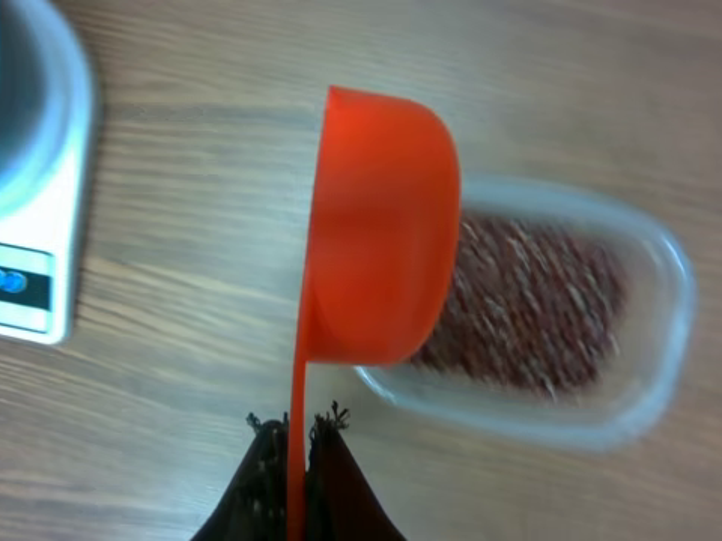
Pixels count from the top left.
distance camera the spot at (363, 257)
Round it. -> roughly 10 centimeters
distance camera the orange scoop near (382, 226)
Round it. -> roughly 10 centimeters
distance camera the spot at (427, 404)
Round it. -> roughly 32 centimeters
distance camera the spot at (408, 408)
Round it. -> roughly 32 centimeters
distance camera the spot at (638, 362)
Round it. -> roughly 32 centimeters
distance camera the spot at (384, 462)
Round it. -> roughly 32 centimeters
